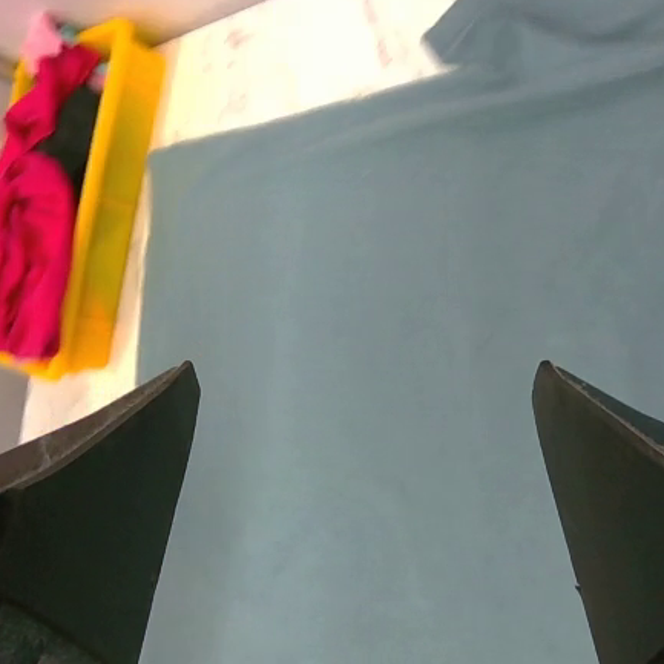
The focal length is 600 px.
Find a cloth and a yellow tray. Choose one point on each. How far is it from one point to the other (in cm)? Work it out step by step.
Cloth: pixel (25, 218), depth ≈ 60.6 cm
Yellow tray: pixel (134, 80), depth ≈ 61.4 cm
Offset across the image ≈ 18.0 cm
Depth offset = 61.4 − 60.6 = 0.8 cm
Distance = √(offset across the image² + depth offset²) = √(18.0² + 0.8²) = 18.0 cm
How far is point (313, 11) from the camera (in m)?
0.52
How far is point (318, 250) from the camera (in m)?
0.47
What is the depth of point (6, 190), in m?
0.61
